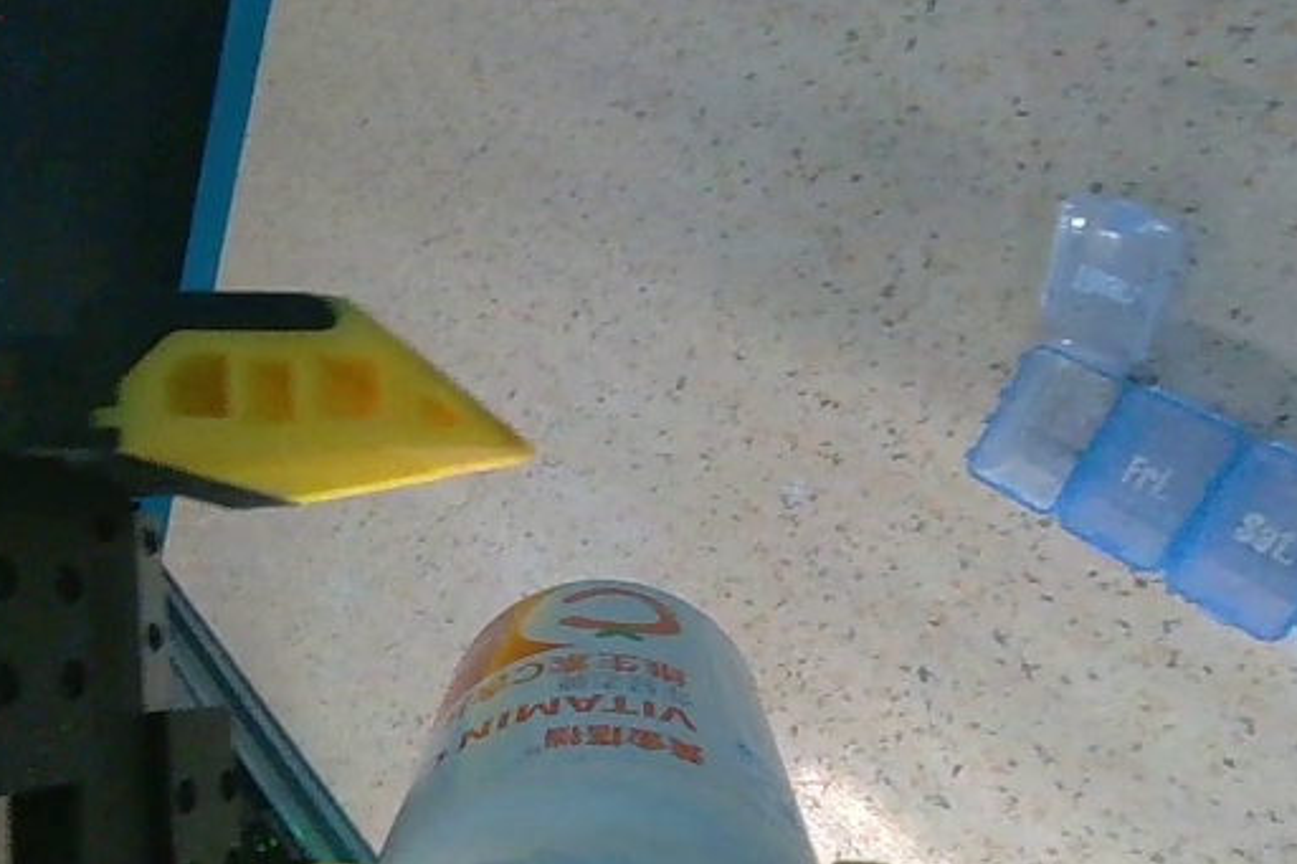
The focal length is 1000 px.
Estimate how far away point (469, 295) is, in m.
0.453
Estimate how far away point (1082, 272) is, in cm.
23.5
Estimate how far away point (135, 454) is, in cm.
15.1
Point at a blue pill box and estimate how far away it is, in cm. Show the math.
Pixel: (1158, 454)
Edge pixels: (1104, 548), (1191, 406)
Size in the image = √((1191 - 1104)² + (548 - 406)²) = 167 px
True size ≈ 3.8 cm
Distance = focal length × true size / size in the image = 1000 × 3.8 / 167 = 22.8 cm
